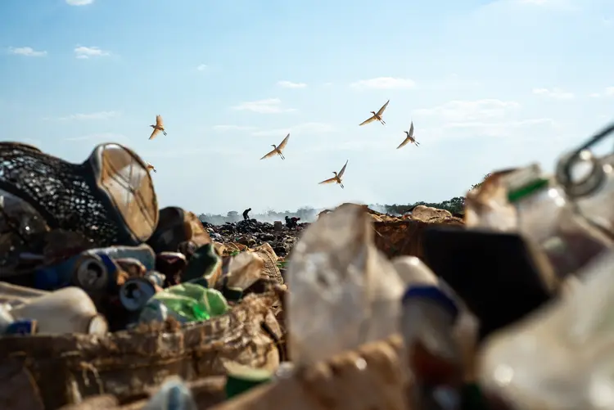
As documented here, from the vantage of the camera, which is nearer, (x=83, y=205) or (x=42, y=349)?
(x=42, y=349)

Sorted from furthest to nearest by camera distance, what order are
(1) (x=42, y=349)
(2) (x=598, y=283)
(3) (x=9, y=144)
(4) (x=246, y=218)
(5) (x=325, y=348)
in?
(4) (x=246, y=218)
(3) (x=9, y=144)
(1) (x=42, y=349)
(5) (x=325, y=348)
(2) (x=598, y=283)

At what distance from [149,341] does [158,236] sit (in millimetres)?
1248

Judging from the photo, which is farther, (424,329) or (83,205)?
(83,205)

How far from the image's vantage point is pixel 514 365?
892mm

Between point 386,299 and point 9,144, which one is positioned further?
point 9,144

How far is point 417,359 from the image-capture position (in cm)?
105

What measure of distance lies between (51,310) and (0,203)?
3.07ft

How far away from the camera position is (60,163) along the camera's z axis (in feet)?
10.8

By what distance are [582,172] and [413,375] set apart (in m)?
0.52

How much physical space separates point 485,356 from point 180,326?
167 centimetres

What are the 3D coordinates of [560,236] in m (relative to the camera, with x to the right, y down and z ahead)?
(0.44, 0.05, 1.19)

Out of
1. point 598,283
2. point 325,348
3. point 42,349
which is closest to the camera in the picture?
point 598,283

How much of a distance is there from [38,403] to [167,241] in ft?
4.70

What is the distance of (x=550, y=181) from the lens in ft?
4.20

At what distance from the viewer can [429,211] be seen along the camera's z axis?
5.53m

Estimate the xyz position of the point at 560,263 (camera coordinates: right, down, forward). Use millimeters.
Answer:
(422, 98, 1141)

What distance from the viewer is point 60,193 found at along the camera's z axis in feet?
10.5

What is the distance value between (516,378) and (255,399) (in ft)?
1.32

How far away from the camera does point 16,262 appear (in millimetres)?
2984

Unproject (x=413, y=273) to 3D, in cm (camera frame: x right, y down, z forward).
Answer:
(20, 13, 127)

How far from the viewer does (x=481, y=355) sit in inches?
37.6

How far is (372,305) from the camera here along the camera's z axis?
119 cm
